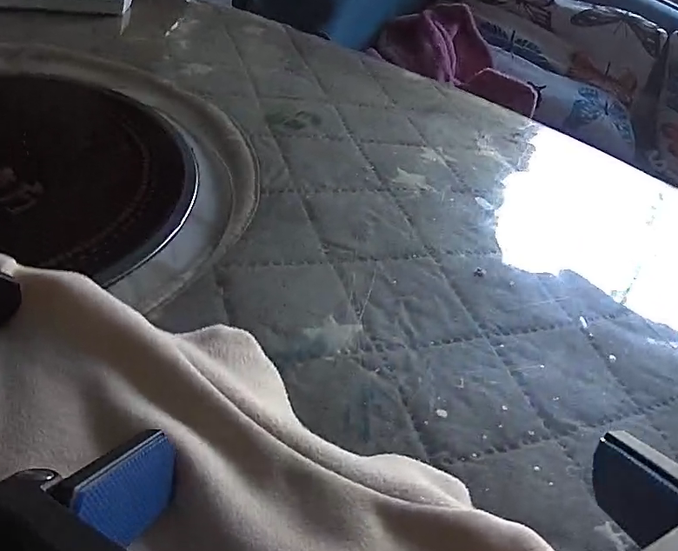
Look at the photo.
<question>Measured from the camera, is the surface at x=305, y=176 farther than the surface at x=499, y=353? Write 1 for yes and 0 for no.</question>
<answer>1</answer>
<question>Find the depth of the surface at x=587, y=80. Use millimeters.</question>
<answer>about 1496 millimeters</answer>
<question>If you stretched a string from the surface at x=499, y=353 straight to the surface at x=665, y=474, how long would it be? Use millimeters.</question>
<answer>about 157 millimeters</answer>
